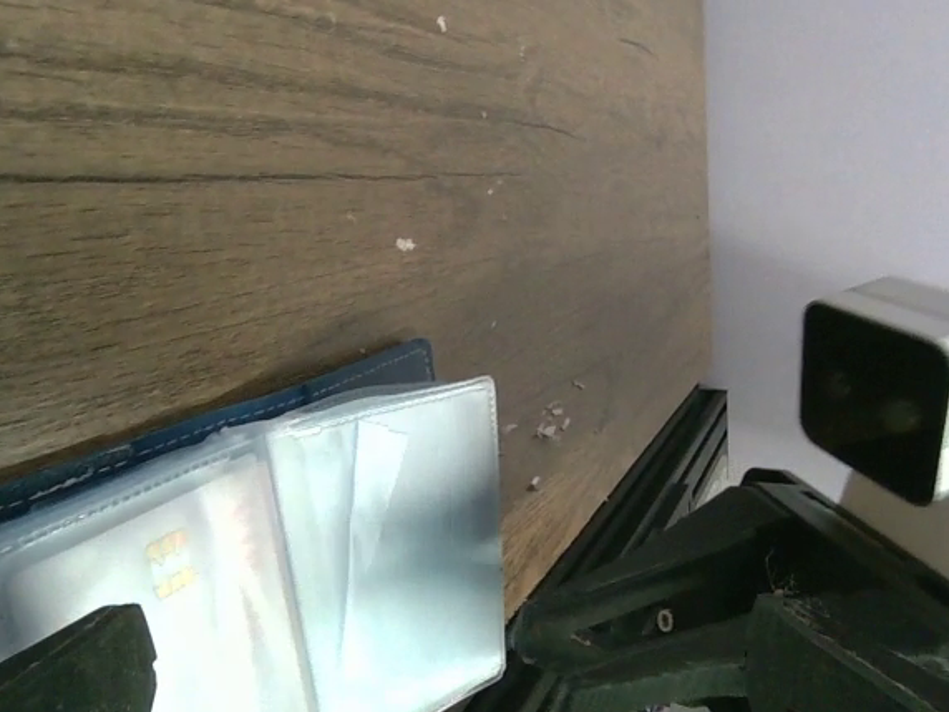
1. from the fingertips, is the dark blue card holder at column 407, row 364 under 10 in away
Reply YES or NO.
YES.
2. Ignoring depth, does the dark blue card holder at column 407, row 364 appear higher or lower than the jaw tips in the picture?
Higher.
